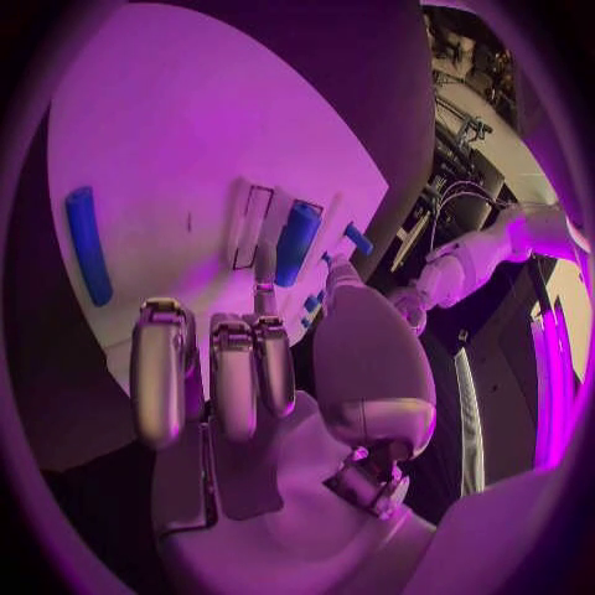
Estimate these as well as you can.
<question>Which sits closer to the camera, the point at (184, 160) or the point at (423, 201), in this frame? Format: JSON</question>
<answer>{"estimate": "point at (184, 160)"}</answer>
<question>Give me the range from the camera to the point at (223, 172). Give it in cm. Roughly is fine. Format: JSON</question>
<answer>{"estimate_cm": 9}</answer>
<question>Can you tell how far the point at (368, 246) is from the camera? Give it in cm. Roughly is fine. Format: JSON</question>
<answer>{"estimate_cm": 21}</answer>
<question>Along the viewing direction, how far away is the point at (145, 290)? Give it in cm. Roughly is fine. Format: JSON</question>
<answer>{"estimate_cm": 9}</answer>
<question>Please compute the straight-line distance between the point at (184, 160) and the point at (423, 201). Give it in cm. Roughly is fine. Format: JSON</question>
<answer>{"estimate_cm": 177}</answer>
